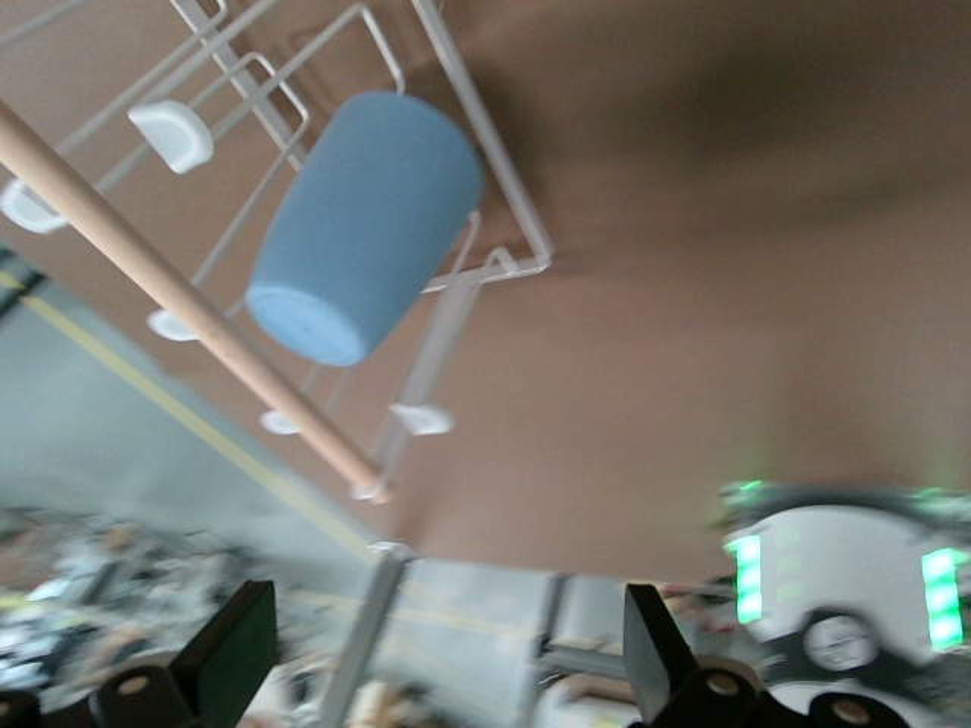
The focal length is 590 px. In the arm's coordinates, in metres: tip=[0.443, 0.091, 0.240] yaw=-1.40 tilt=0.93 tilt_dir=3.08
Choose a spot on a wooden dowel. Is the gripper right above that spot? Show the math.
Wooden dowel: pixel (184, 296)
Spot straight below the gripper: (604, 118)
Offset right in the image ≈ -0.132 m
Offset up in the image ≈ 0.004 m
Image right, in the arm's axes = (cos(yaw), sin(yaw)) = (cos(-1.40), sin(-1.40)) = (0.170, -0.985)
Image up, in the arm's axes = (-sin(yaw), cos(yaw)) = (0.985, 0.170)
Move = offset right * image right + offset up * image up = -0.132 * (0.170, -0.985) + 0.004 * (0.985, 0.170) = (-0.019, 0.131) m
Target = tip + move = (0.443, 0.091) + (-0.019, 0.131) = (0.424, 0.222) m
Distance to move = sqrt((-0.019)^2 + 0.131^2) = 0.132 m
Lined up (within 0.02 m)? 0.132 >= 0.02, so no
